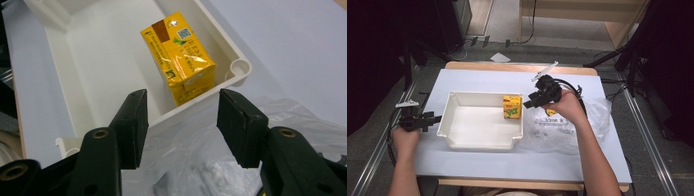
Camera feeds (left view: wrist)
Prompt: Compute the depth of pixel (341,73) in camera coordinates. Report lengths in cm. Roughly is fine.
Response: 22

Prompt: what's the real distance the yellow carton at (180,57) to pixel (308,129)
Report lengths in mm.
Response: 171

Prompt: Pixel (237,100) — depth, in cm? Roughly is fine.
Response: 9

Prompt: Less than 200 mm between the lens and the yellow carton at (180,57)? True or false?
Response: true

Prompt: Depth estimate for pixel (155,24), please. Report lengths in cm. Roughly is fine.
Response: 16

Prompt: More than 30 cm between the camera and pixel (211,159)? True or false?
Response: false

